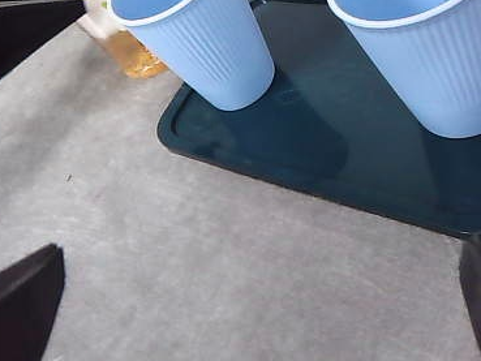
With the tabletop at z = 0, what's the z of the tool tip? approx. 18.5 centimetres
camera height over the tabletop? approx. 28.9 centimetres
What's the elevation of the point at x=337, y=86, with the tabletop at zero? approx. 0.0 centimetres
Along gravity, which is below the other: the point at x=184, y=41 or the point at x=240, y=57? the point at x=240, y=57
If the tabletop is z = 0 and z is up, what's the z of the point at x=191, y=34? approx. 8.7 centimetres
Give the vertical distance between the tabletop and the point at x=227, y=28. approx. 7.4 centimetres
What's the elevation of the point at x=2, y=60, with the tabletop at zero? approx. 10.0 centimetres
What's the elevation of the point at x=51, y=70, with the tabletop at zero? approx. 0.0 centimetres
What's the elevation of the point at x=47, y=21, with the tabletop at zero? approx. 9.8 centimetres
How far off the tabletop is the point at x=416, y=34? approx. 10.1 centimetres
